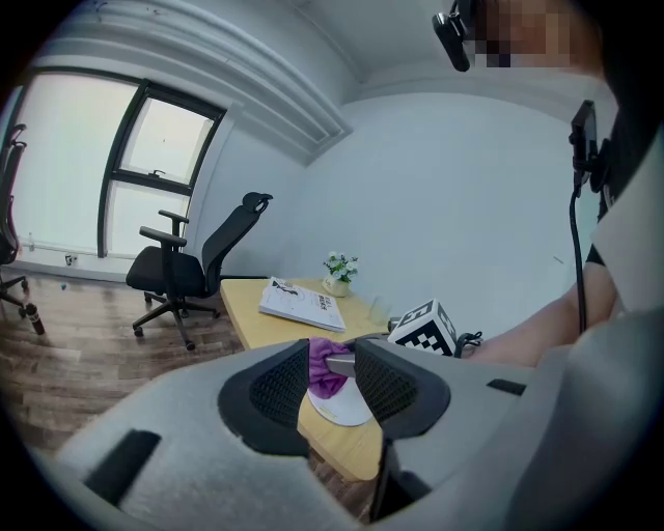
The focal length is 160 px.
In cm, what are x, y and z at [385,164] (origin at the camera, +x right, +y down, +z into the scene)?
(43.0, -80.3, 111.8)

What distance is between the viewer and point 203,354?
78.3cm

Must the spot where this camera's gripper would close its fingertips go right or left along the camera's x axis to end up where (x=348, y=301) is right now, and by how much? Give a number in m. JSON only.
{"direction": "right", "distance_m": 0.064}

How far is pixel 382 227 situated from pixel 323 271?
0.653 m

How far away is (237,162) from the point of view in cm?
123.2

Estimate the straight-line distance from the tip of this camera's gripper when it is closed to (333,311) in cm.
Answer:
44.0

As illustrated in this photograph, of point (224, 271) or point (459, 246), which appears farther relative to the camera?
point (224, 271)

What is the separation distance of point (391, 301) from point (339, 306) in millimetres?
553

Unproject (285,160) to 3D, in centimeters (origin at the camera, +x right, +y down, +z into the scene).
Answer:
(-53.0, -117.4, 156.5)

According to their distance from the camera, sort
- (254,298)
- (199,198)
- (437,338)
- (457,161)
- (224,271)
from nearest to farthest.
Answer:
1. (437,338)
2. (254,298)
3. (457,161)
4. (199,198)
5. (224,271)

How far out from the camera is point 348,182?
134.0 cm

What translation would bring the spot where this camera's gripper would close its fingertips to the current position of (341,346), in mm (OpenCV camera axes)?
(8, 93, 145)

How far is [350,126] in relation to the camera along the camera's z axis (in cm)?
130.4

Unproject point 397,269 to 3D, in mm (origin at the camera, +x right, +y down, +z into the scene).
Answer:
(444, 42, 1020)

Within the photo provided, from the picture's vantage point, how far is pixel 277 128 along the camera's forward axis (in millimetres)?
1322

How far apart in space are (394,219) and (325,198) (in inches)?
29.99

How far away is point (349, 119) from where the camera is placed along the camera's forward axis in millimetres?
1408

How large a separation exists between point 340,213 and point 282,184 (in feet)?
2.800

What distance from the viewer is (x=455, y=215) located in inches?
31.52

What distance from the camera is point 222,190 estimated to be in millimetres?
1255

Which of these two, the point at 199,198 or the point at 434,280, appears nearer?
the point at 434,280

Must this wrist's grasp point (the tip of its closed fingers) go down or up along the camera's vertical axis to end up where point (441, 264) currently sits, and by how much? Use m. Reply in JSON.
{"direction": "up", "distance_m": 0.041}

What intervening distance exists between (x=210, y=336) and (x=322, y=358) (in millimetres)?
1205

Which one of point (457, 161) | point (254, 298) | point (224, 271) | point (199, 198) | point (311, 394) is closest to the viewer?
point (311, 394)

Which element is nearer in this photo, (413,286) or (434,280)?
(434,280)

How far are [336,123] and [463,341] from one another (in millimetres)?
1894

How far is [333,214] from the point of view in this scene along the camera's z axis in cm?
141.9
